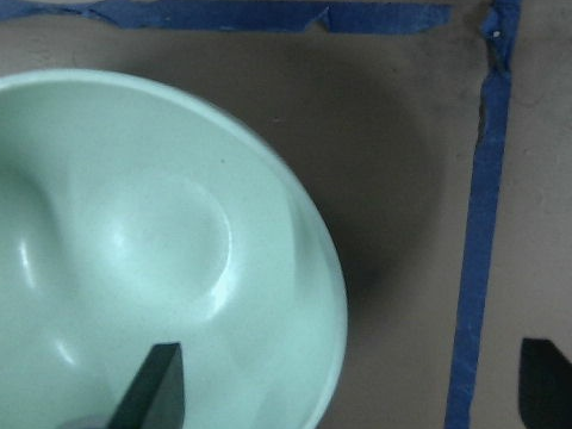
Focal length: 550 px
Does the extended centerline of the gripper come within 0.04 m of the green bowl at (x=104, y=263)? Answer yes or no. No.
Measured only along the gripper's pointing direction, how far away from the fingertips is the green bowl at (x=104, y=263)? 44 mm.
